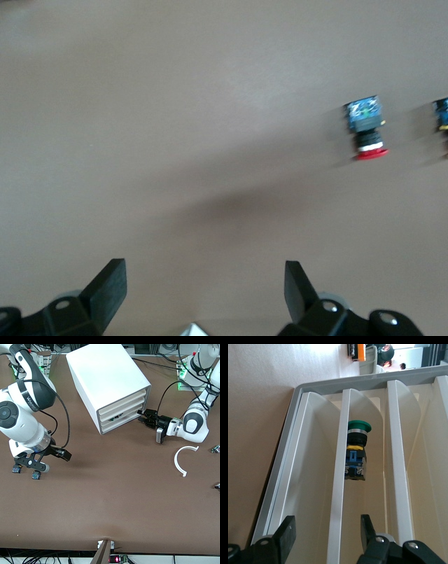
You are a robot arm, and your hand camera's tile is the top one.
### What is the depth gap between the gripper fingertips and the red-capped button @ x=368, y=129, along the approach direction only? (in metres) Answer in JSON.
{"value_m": 0.190}

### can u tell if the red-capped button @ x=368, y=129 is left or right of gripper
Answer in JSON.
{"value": "right"}

